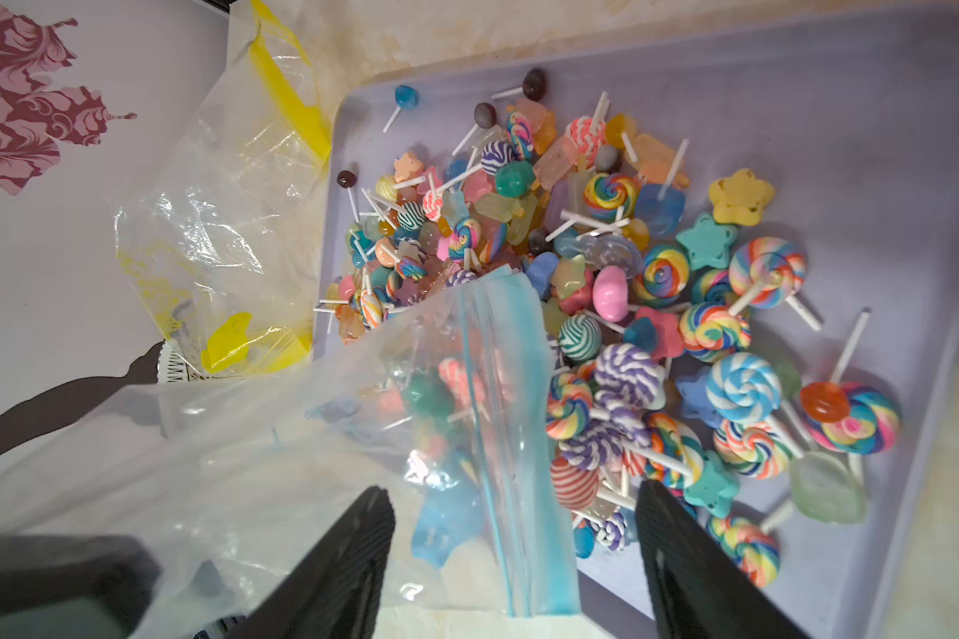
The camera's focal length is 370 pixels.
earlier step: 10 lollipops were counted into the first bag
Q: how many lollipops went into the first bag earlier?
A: 10 lollipops
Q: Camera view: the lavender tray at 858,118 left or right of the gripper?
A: right
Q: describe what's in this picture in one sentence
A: a robot's gripper is over a pale purple tray full of colorful miniature lollipops and candy-like pieces, with clear plastic bags along the left side.
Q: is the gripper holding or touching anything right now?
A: it's not clearly holding anything, though its open black fingers are right by a clear zip bag and some of the candy pieces.
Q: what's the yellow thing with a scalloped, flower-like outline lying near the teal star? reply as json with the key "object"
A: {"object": "yellow star-shaped candy piece"}
